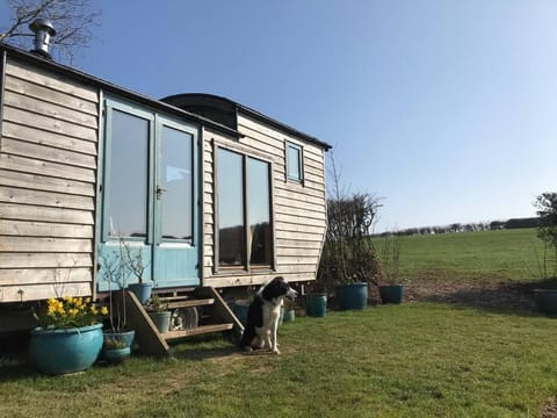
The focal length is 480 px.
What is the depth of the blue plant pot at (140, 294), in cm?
546.5
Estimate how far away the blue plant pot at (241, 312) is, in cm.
700.4
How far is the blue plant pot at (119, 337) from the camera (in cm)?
491.4
